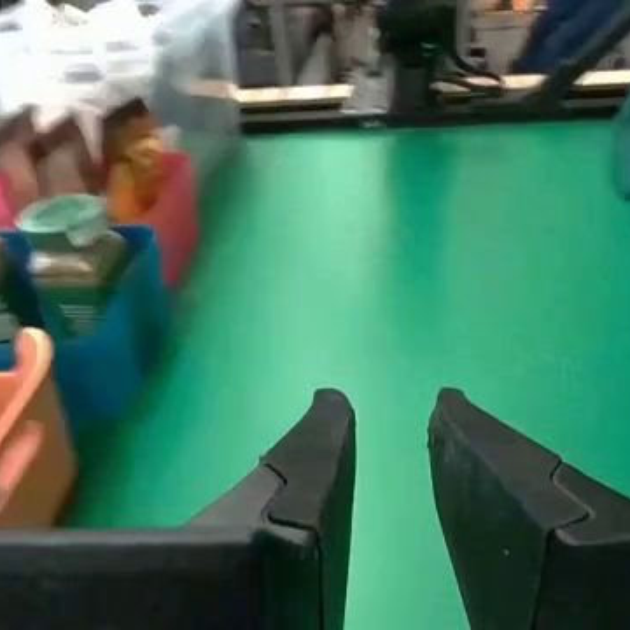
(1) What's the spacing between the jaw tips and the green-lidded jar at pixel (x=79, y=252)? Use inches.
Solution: 10 in.
